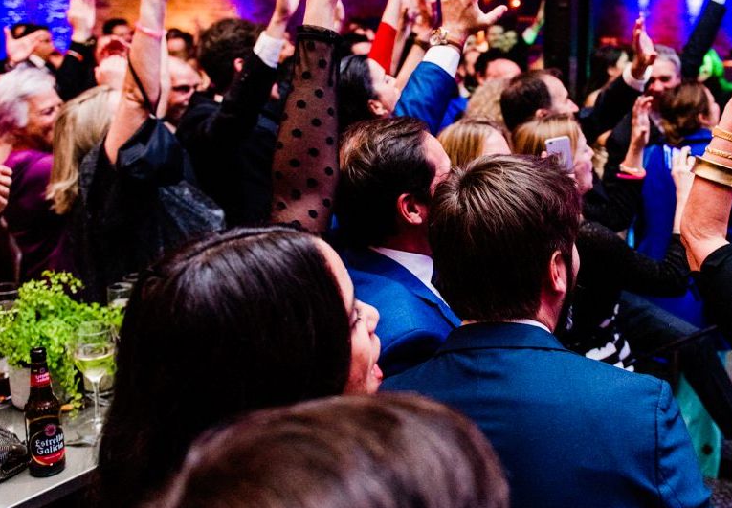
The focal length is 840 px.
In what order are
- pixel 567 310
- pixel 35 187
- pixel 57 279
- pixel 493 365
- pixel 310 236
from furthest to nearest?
1. pixel 35 187
2. pixel 57 279
3. pixel 567 310
4. pixel 493 365
5. pixel 310 236

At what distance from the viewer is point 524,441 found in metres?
1.17

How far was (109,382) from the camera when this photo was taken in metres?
2.18

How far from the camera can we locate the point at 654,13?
532 inches

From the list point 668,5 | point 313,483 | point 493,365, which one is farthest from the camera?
point 668,5

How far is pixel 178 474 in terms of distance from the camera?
56 centimetres

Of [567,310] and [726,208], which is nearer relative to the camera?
[726,208]

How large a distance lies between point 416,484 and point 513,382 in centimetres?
72

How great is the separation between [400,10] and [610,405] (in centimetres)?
221

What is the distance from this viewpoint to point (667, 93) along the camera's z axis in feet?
12.0

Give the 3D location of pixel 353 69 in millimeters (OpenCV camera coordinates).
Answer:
(-40, -615, 2771)

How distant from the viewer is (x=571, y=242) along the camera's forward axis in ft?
4.60

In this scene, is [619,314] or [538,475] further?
[619,314]

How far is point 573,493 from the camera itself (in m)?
1.15

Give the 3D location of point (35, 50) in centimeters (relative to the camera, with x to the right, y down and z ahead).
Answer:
(-239, -150, 630)

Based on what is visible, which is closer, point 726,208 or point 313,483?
point 313,483

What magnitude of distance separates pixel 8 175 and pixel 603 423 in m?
1.90

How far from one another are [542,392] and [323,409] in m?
0.69

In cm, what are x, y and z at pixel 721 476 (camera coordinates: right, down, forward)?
(157, 98, 365)

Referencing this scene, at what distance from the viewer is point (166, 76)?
2.98 metres

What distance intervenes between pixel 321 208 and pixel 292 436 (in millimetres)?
1081

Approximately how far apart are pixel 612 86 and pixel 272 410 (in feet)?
11.6

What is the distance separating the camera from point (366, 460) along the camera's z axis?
0.51 metres
